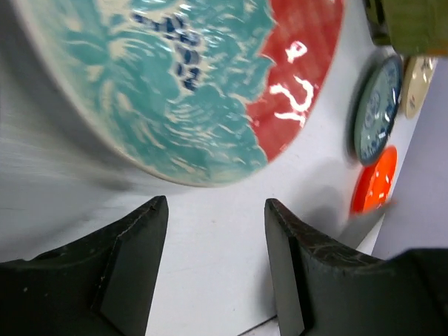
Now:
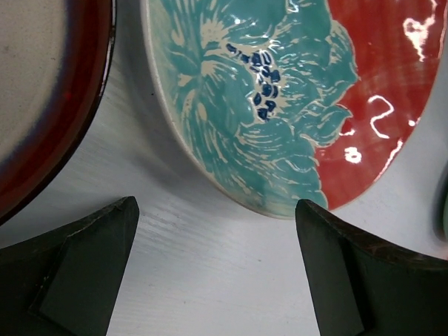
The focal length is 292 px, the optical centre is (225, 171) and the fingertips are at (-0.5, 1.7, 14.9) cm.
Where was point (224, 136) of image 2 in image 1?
[154, 120]
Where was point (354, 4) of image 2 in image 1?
out of view
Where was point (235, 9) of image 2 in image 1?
out of view
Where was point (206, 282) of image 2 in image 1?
[171, 258]
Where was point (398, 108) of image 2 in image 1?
[315, 46]
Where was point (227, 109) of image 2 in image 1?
[150, 90]
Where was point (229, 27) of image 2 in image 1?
out of view
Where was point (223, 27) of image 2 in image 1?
out of view
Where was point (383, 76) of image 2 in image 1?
[297, 15]
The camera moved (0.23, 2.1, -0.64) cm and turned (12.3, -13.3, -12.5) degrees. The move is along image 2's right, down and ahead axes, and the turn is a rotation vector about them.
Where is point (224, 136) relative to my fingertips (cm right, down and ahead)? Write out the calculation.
Same point in image 1: (154, 120)
Lens distortion: small
With the camera's turn undone = (154, 120) rotated by (-12.3, 13.3, 12.5) degrees = (229, 177)
Disparity in y = 177 − 136 = 41 px
Pixels from centre = 177 − 171 = 6 px
Depth = (focal length × move down − pixels from centre × move ahead) / disparity = (292 × 2.1 − 6 × (-0.64)) / 41 = (613.2 − (-3.84)) / 41 = 617.04 / 41 = 15.0 cm
Right of the camera = (x − centre x) × depth / focal length = (224 − 225) × 15.0 / 292 = -0.1 cm
Down from the camera = (y − centre y) × depth / focal length = (136 − 171) × 15.0 / 292 = -1.8 cm
Offset = (right, down, depth) − fingertips = (-0.1, -1.8, 15.0) − (-0.5, 1.7, 14.9) = (0.4, -3.5, 0.1) cm
Is that point where the fingertips would close? no
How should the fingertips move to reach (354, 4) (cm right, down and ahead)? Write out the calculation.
Same point in image 1: out of view, so can't triangulate
Depth ≈ 17.9 cm
Right of the camera = (x − centre x) × depth / focal length = (354 − 225) × 17.9 / 292 = 7.9 cm
Down from the camera = (y − centre y) × depth / focal length = (4 − 171) × 17.9 / 292 = -10.2 cm
Offset = (right, down, depth) − fingertips = (7.9, -10.2, 17.9) − (-0.5, 1.7, 14.9) = (8.4, -11.9, 3.0) cm
Is that point where the fingertips would close? no
